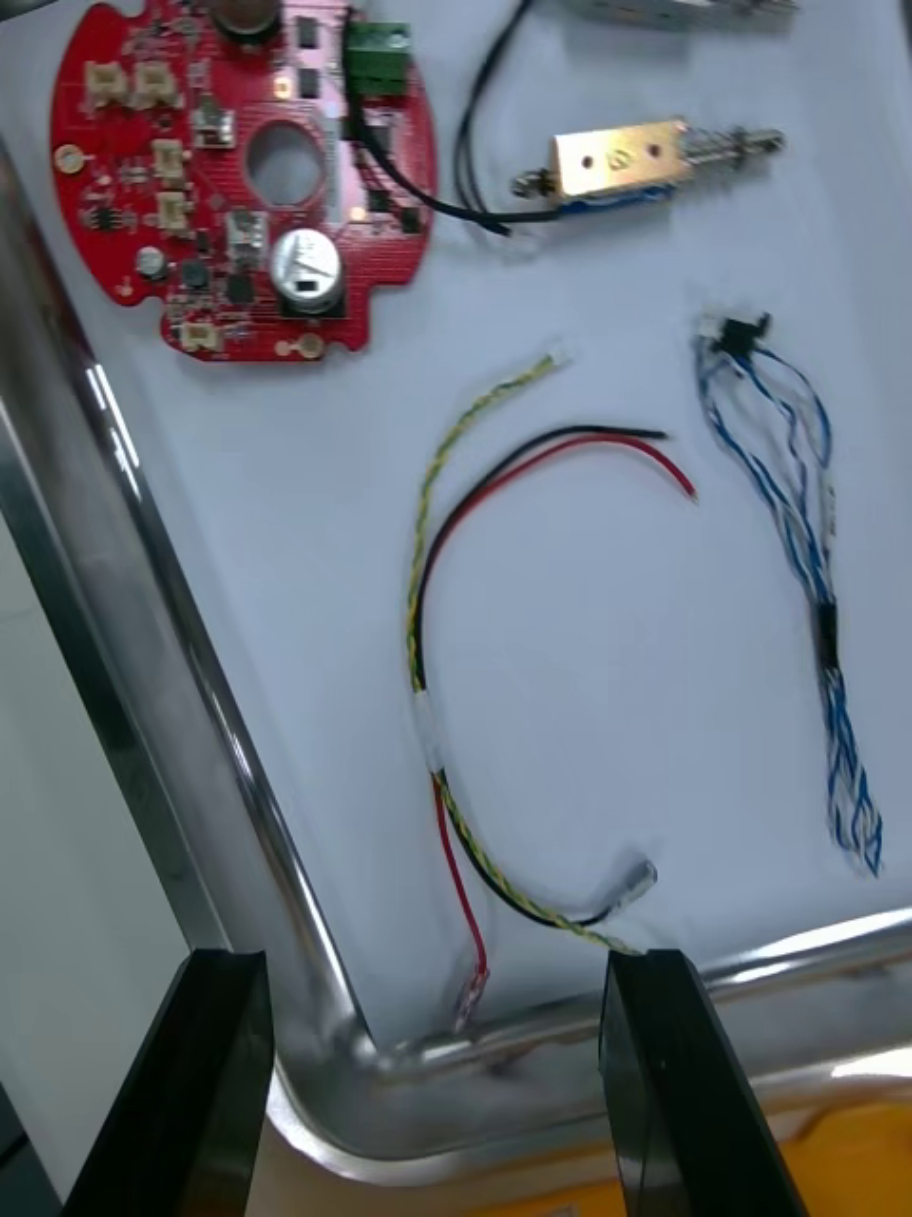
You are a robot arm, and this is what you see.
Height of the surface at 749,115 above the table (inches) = 0.0
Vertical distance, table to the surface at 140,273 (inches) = 0.6
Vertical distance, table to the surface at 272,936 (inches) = 0.7
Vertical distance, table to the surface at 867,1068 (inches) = 1.0
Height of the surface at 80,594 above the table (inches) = 1.1
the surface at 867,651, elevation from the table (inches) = 0.0
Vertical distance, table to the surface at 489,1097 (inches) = 0.7
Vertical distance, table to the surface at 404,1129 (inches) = 0.8
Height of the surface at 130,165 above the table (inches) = 0.6
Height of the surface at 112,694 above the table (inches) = 1.2
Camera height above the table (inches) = 7.8
